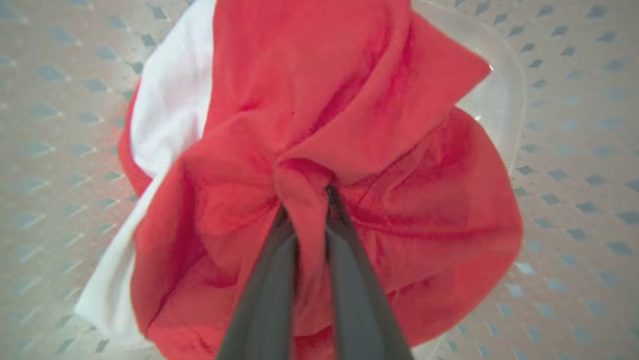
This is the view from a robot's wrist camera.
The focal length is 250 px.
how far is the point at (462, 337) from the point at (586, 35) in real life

158 mm

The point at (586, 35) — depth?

96 mm

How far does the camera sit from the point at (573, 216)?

98 mm

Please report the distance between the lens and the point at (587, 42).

97 mm

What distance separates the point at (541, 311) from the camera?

102 mm

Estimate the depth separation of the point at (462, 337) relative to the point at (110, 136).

22 mm

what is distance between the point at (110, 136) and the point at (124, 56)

37 mm

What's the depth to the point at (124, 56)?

103 mm

